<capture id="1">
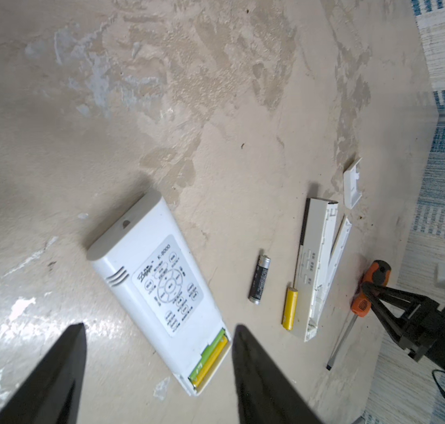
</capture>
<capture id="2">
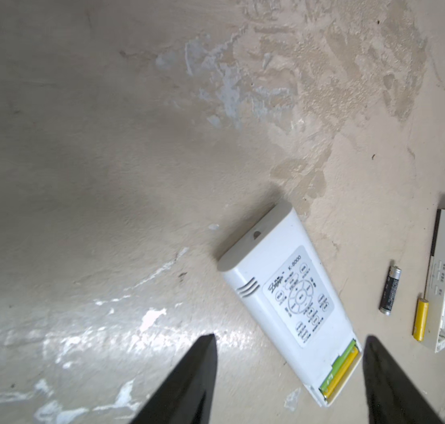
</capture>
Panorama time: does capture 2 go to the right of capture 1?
No.

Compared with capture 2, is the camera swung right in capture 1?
Yes.

